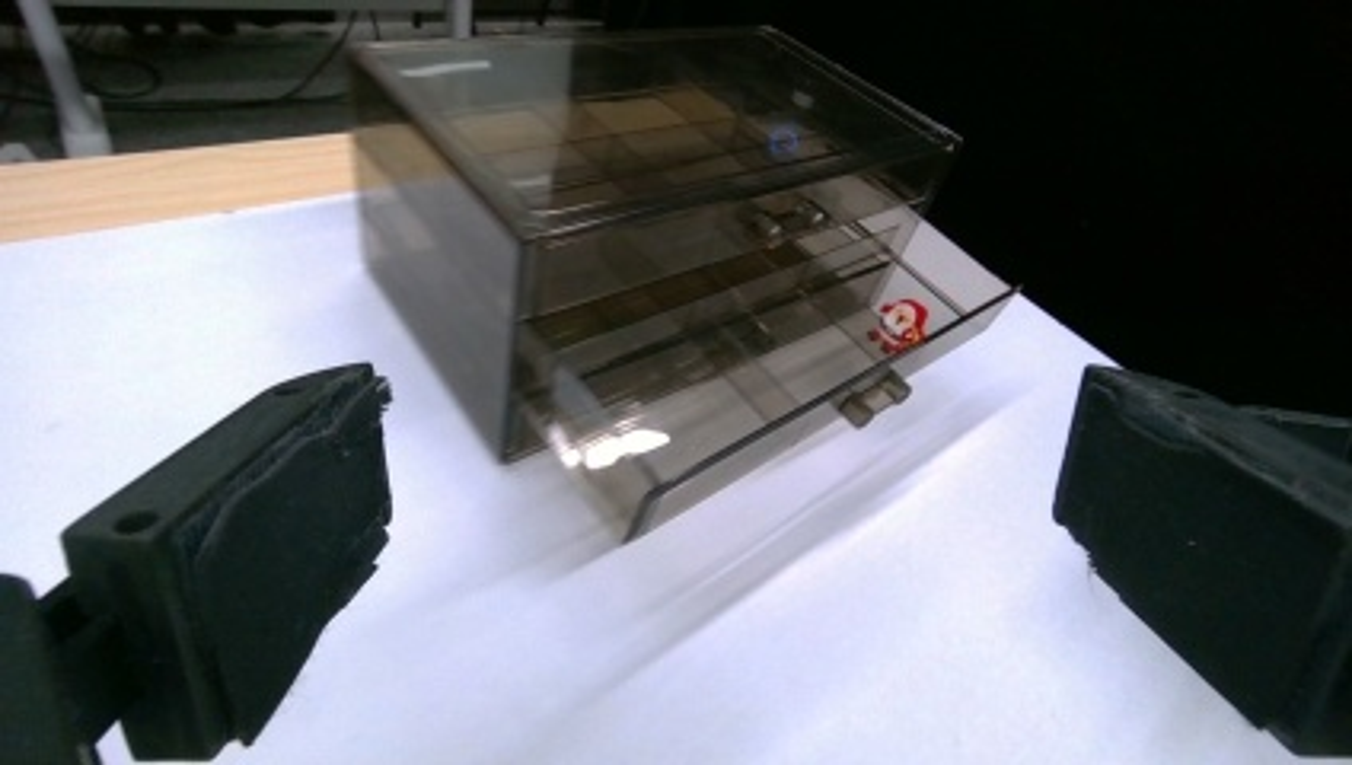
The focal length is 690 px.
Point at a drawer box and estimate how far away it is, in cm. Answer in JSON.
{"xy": [648, 192], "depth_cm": 22.5}
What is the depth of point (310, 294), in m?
0.301
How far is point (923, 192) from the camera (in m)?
0.336
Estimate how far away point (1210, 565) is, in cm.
7.0
